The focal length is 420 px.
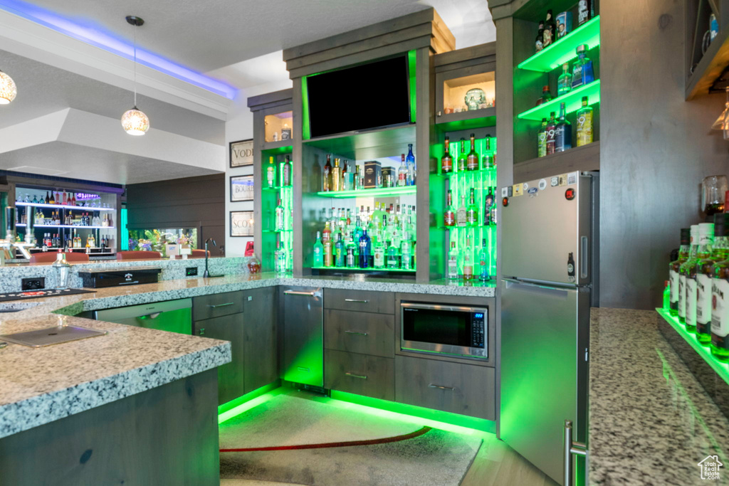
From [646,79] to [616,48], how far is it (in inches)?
8.4

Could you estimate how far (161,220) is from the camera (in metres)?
8.16

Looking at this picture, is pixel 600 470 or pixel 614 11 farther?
pixel 614 11

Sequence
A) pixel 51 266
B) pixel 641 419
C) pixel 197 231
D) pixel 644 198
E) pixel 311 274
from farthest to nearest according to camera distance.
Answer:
pixel 197 231 > pixel 311 274 > pixel 51 266 > pixel 644 198 > pixel 641 419

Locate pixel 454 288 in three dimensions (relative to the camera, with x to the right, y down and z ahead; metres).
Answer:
(0.55, 0.28, 2.57)

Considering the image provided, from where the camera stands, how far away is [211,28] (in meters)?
3.13

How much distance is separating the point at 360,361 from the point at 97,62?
3.35 meters

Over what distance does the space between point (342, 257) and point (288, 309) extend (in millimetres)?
654

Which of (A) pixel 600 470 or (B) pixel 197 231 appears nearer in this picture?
(A) pixel 600 470

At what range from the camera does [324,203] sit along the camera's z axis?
12.3 feet

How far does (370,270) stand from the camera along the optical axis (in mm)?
3422

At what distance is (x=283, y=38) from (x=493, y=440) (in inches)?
127

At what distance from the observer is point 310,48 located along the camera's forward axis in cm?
336

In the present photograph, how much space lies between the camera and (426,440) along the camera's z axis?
2.51 m

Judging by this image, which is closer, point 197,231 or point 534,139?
point 534,139

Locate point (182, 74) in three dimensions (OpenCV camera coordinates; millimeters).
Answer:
(-1895, -1758, 4367)

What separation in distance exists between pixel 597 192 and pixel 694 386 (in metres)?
1.34

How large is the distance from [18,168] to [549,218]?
7.86 metres

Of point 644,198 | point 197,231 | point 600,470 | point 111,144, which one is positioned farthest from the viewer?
point 197,231

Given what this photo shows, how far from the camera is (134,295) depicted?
2.20 metres

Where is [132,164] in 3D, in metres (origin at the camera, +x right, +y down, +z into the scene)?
(-3.47, -1.17, 6.26)

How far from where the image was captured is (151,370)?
89 centimetres

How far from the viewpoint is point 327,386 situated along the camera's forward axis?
302 centimetres
